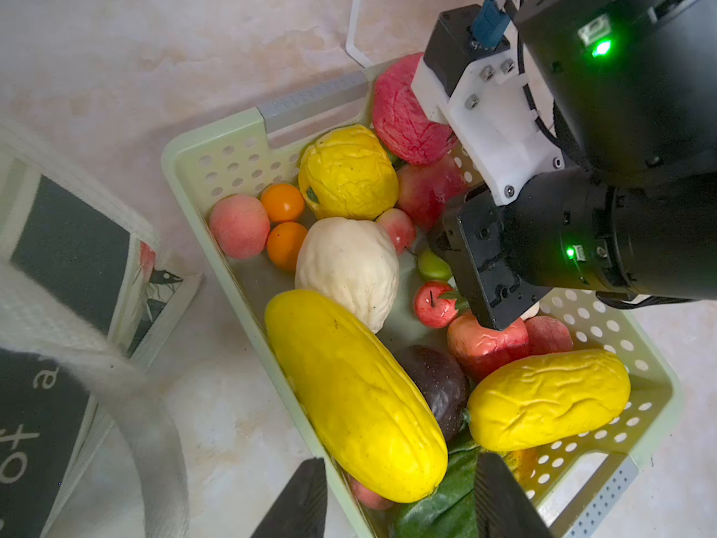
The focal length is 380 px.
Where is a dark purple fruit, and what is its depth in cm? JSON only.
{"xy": [431, 369], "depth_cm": 22.9}
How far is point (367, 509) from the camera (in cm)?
21.5
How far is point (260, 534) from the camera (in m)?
0.067
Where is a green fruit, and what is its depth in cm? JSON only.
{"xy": [434, 270], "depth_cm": 28.7}
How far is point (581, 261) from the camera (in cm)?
16.2
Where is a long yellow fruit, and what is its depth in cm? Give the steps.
Position in the image: (360, 399)
Opposite edges: (285, 292), (424, 496)
Span in the image = √((424 - 285)² + (496 - 292)²) = 247 px
True span ≈ 12.0 cm
Depth = focal length × true span / span in the image = 380 × 12.0 / 247 = 18.5 cm
